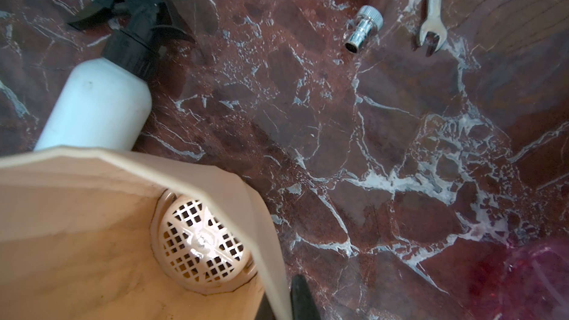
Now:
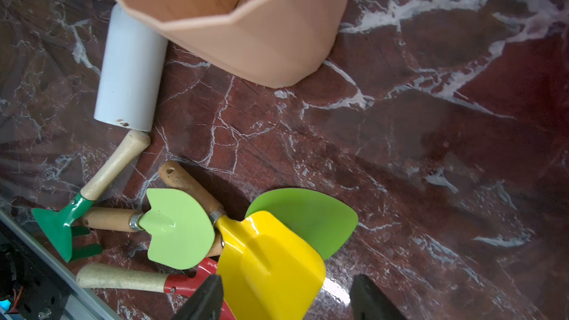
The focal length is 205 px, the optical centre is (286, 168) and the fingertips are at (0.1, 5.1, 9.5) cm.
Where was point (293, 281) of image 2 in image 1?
out of view
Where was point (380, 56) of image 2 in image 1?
[373, 215]
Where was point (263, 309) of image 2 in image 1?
out of view
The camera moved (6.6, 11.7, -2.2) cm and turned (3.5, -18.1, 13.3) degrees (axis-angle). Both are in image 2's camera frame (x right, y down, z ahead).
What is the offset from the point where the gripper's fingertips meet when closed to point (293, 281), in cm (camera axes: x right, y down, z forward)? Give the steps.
In image 1: out of view, so can't triangulate
Estimated depth ≈ 14.4 cm
Right of the camera ≈ 0.5 cm
Down from the camera ≈ 7.4 cm
Offset = (right, down, depth) − fingertips = (0.5, 7.4, 14.4) − (0.1, 5.1, 9.5) = (0.4, 2.3, 4.9) cm
Between the fingers? no
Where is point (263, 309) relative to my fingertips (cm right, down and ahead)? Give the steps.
In image 1: out of view, so can't triangulate
Estimated depth ≈ 14.2 cm
Right of the camera ≈ -1.6 cm
Down from the camera ≈ 9.2 cm
Offset = (right, down, depth) − fingertips = (-1.6, 9.2, 14.2) − (0.1, 5.1, 9.5) = (-1.7, 4.1, 4.7) cm
Between the fingers? no
